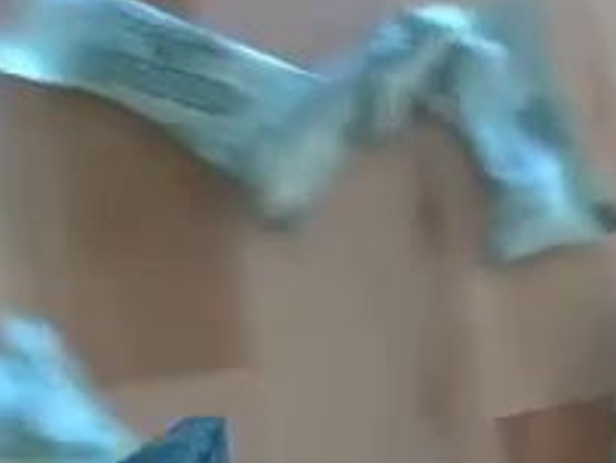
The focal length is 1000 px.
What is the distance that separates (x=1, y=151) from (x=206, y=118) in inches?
1.69

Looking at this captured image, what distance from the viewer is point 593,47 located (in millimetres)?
216

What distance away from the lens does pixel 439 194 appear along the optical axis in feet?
0.673

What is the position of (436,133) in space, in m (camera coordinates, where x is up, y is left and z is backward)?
(0.020, -0.027, -0.209)

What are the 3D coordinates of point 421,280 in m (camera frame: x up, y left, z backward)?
(-0.010, -0.023, -0.200)

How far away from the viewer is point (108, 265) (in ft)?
0.658

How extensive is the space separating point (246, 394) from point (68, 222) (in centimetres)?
5.0

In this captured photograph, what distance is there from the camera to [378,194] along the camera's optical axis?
0.205 m

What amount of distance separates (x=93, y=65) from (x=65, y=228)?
0.033 meters

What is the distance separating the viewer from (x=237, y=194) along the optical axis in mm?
205

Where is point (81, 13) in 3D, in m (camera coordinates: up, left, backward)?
(0.045, 0.046, -0.210)

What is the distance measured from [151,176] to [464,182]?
0.211ft

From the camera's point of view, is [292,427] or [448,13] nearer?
[292,427]

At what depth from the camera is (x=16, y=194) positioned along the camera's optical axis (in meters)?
0.205

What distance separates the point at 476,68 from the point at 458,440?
0.076 metres

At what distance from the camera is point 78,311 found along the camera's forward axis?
0.198m

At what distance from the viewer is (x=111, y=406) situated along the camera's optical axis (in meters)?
0.192

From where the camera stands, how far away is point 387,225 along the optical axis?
8.01 inches

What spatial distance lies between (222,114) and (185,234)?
0.083 feet
